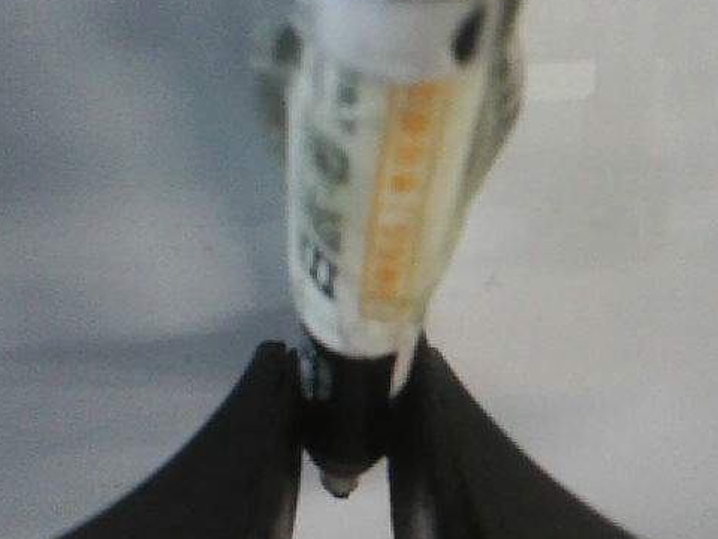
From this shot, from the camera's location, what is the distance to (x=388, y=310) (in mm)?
89

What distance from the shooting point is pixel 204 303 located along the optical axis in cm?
13.5

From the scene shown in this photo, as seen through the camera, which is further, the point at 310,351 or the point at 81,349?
the point at 81,349

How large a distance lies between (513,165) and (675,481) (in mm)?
108

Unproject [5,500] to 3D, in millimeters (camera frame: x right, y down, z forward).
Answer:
(-78, 51, 166)

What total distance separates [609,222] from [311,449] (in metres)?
0.069

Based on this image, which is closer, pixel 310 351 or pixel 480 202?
pixel 310 351

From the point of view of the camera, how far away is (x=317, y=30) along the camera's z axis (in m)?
0.072

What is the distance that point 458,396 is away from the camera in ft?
0.337

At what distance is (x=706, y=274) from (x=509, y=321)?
0.126 feet

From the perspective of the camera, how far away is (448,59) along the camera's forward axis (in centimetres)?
7.1

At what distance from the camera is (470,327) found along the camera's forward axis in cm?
14.6

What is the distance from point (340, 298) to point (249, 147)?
45mm

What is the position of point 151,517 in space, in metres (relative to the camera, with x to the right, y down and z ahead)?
(-0.020, 0.024, 0.072)

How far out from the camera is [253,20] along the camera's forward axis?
0.111 metres

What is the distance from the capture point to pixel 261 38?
4.43 inches

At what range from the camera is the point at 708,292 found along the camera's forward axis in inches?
5.69

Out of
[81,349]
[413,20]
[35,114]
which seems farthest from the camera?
[81,349]

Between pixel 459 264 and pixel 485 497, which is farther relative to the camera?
pixel 459 264

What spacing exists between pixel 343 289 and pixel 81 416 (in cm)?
8.3

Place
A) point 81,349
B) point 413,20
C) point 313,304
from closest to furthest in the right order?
1. point 413,20
2. point 313,304
3. point 81,349

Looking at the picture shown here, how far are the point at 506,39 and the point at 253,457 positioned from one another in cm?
7.7

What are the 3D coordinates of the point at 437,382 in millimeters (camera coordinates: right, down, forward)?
(11, 16, 106)
